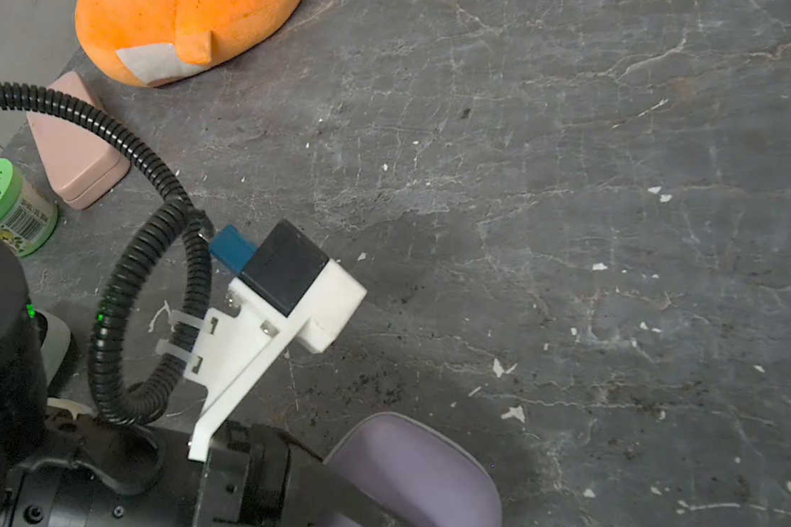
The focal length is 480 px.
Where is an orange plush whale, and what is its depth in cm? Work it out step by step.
Position in the image: (169, 19)
Endpoints: (75, 20), (281, 24)
Size in the image = sqrt((281 - 75)**2 + (24 - 20)**2) = 206 px
Physical size ~ 17.8 cm
Distance from the camera = focal length * physical size / size in the image = 480 * 17.8 / 206 = 41.5 cm
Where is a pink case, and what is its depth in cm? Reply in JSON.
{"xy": [83, 165], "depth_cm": 42.0}
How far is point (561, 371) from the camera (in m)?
0.247
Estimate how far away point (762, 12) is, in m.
0.287
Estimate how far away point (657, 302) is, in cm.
24.4
